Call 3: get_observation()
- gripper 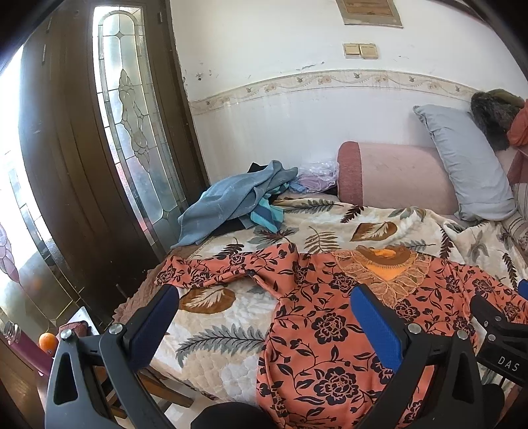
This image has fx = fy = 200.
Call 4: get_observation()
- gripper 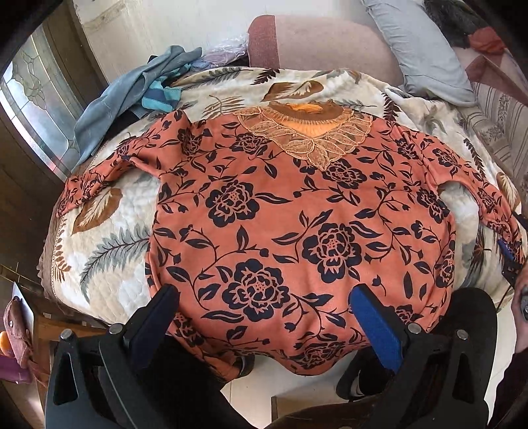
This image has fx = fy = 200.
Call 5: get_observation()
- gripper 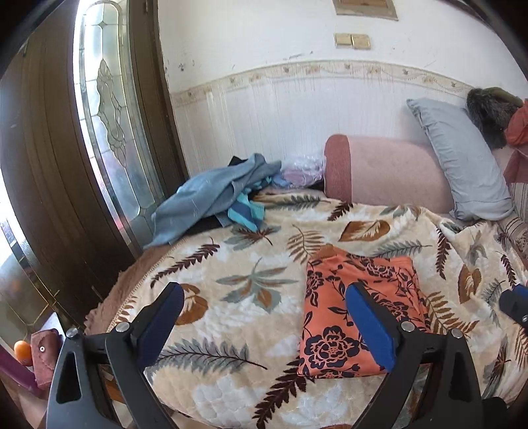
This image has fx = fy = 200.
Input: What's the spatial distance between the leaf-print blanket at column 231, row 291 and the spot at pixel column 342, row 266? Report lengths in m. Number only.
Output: 0.24
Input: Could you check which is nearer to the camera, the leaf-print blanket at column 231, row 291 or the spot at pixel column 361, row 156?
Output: leaf-print blanket at column 231, row 291
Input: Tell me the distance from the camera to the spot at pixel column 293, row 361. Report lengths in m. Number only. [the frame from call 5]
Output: 0.27
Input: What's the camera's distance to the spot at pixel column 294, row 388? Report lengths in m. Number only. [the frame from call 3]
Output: 0.26
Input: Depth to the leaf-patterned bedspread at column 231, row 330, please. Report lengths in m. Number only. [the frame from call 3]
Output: 0.38
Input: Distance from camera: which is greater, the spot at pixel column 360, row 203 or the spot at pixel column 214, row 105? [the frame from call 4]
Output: spot at pixel column 214, row 105
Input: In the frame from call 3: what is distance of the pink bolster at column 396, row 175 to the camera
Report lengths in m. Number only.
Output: 0.65
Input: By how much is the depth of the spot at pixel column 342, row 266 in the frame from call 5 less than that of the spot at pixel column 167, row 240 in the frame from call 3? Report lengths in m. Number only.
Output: 0.67
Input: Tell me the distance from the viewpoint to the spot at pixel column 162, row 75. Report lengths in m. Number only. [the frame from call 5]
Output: 0.82
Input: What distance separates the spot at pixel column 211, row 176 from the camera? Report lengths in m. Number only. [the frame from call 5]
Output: 0.67
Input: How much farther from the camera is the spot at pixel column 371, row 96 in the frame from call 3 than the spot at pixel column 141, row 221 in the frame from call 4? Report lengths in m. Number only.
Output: 0.46
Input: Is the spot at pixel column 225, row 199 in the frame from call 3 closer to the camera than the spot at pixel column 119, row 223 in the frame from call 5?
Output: yep
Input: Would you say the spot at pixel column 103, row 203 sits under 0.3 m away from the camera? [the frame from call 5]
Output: nope
